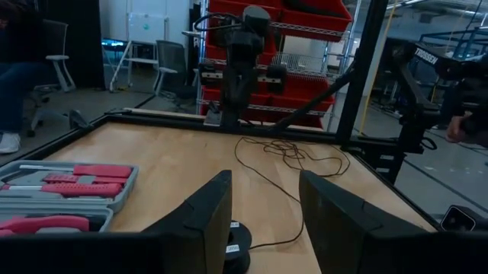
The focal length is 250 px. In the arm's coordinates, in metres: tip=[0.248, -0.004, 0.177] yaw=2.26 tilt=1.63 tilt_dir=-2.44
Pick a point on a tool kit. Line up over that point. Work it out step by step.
Tool kit: pixel (63, 197)
Spot straight below the gripper: below the image
Error right in the image ≈ -0.259 m
Error up in the image ≈ 0.217 m
Image right, in the arm's axes = (cos(yaw), sin(yaw)) = (cos(2.26), sin(2.26)) = (-0.636, 0.772)
Image up, in the arm's axes = (-sin(yaw), cos(yaw)) = (-0.772, -0.636)
Move = error right × image right + error up × image up = -0.259 × (-0.636, 0.772) + 0.217 × (-0.772, -0.636) = (-0.003, -0.338) m
New position = tip + move = (0.248, -0.004) + (-0.003, -0.338) = (0.245, -0.342) m
Length of the move = √((-0.003)² + (-0.338)²) = 0.338 m
Lined up before the move (within 0.02 m)? 0.338 ≥ 0.02, so no
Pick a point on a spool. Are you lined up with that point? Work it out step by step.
Spool: pixel (238, 258)
Spot straight below the gripper: below the image
Error right in the image ≈ 0.001 m
Error up in the image ≈ 0.124 m
Image right, in the arm's axes = (cos(yaw), sin(yaw)) = (cos(2.26), sin(2.26)) = (-0.636, 0.772)
Image up, in the arm's axes = (-sin(yaw), cos(yaw)) = (-0.772, -0.636)
Move = error right × image right + error up × image up = 0.001 × (-0.636, 0.772) + 0.124 × (-0.772, -0.636) = (-0.096, -0.078) m
New position = tip + move = (0.248, -0.004) + (-0.096, -0.078) = (0.152, -0.082) m
Length of the move = √((-0.096)² + (-0.078)²) = 0.124 m
Lined up (within 0.02 m)? 0.124 ≥ 0.02, so no
